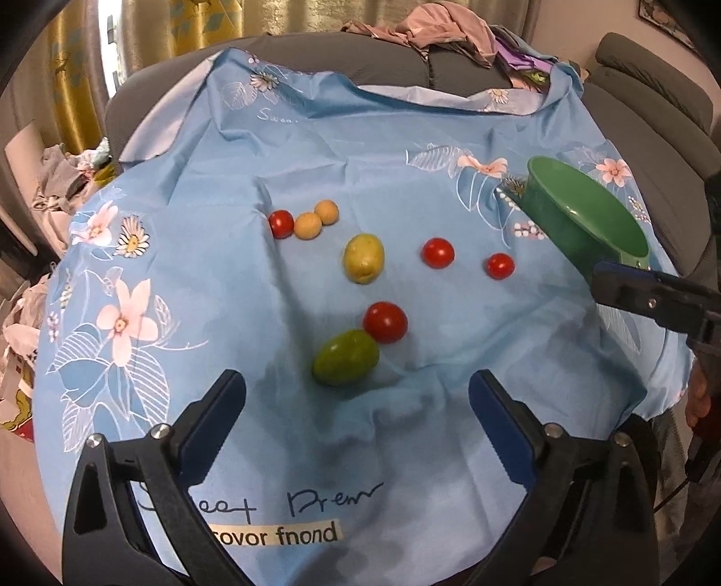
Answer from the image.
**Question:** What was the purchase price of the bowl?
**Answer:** The photo cannot show that.

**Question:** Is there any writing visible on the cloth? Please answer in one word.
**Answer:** Yes

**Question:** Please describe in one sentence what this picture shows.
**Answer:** The picture shows several small round and oval items in red, tan, yellow and green, along with a green bowl, on a blue floral cloth, with dark gripper jaws in the foreground and a grey sofa behind.

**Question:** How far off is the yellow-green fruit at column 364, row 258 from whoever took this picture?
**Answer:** approx. 21.9 centimetres

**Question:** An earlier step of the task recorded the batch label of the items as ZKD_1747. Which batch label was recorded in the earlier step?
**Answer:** ZKD_1747

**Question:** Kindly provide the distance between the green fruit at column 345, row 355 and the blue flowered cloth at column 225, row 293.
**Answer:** approx. 12.2 centimetres

